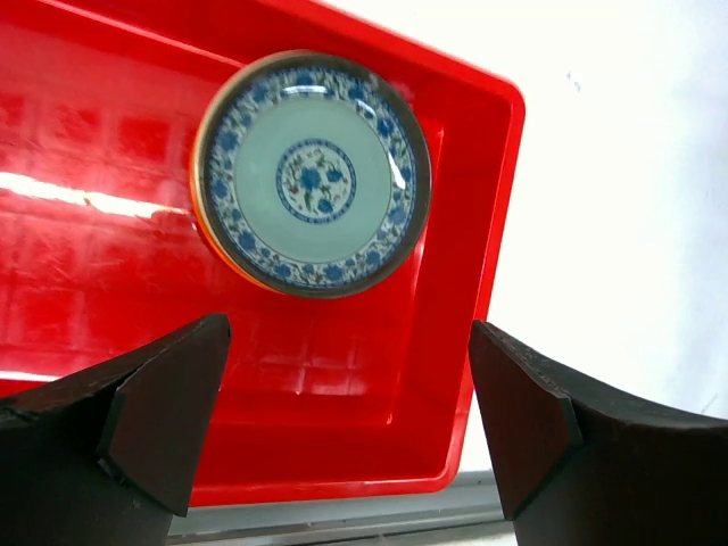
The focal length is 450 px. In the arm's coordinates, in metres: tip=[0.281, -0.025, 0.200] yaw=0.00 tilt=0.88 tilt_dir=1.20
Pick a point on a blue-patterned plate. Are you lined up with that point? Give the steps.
Blue-patterned plate: at (313, 189)
Going straight down, the gripper lands at: (265, 288)
Error right in the image: about 0.032 m
Error up in the image: about 0.062 m
Image right, in the arm's axes = (cos(yaw), sin(yaw)) = (cos(0.00), sin(0.00)) = (1.000, 0.000)
Image up, in the arm's axes = (-sin(yaw), cos(yaw)) = (0.000, 1.000)
Move = error right * image right + error up * image up = 0.032 * (1.000, 0.000) + 0.062 * (0.000, 1.000) = (0.032, 0.062) m
Target = tip + move = (0.281, -0.025) + (0.032, 0.062) = (0.313, 0.037) m
Distance to move = sqrt(0.032^2 + 0.062^2) = 0.070 m
Lined up (within 0.02 m)? 0.070 >= 0.02, so no
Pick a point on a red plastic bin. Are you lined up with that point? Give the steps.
Red plastic bin: at (102, 182)
Going straight down, the gripper lands at: (265, 288)
Error right in the image: about -0.092 m
Error up in the image: about 0.064 m
Image right, in the arm's axes = (cos(yaw), sin(yaw)) = (cos(0.00), sin(0.00)) = (1.000, 0.000)
Image up, in the arm's axes = (-sin(yaw), cos(yaw)) = (0.000, 1.000)
Move = error right * image right + error up * image up = -0.092 * (1.000, 0.000) + 0.064 * (0.000, 1.000) = (-0.092, 0.064) m
Target = tip + move = (0.281, -0.025) + (-0.092, 0.064) = (0.189, 0.039) m
Distance to move = sqrt((-0.092)^2 + 0.064^2) = 0.112 m
Lined up (within 0.02 m)? 0.112 >= 0.02, so no
